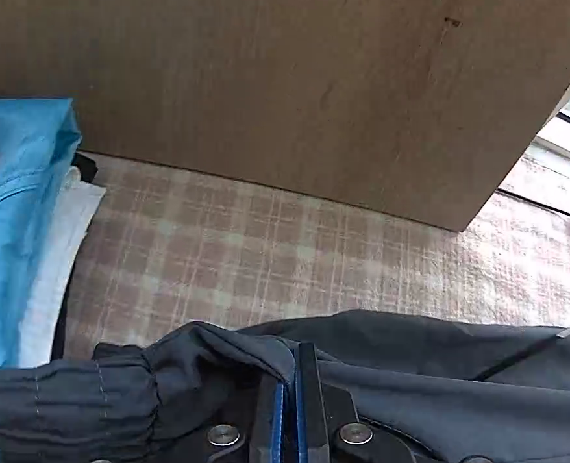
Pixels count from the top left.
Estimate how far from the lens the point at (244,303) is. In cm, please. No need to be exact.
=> 23 centimetres.
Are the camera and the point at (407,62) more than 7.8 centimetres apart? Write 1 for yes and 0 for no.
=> 1
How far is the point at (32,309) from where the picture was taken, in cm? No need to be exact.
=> 16 centimetres.
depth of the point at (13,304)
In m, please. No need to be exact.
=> 0.14 metres.
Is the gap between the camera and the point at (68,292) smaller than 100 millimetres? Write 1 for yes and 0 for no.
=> 0
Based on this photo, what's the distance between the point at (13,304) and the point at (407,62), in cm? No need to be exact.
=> 22 centimetres.
